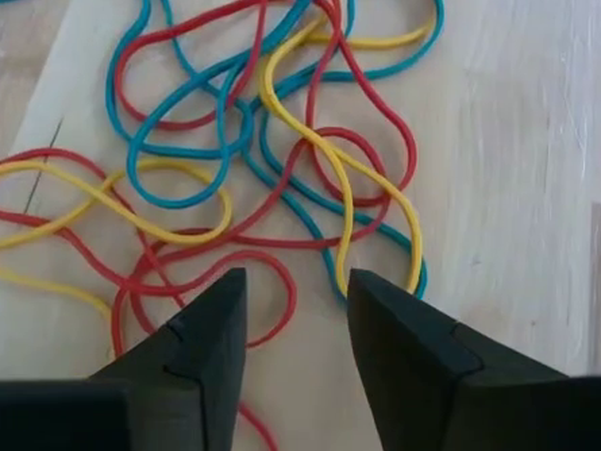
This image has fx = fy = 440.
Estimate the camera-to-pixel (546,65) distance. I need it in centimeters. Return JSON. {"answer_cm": 15.3}
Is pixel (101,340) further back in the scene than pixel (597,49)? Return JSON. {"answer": false}
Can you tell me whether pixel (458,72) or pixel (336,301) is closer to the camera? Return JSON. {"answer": "pixel (336,301)"}
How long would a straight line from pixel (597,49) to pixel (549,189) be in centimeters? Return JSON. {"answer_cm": 5.6}
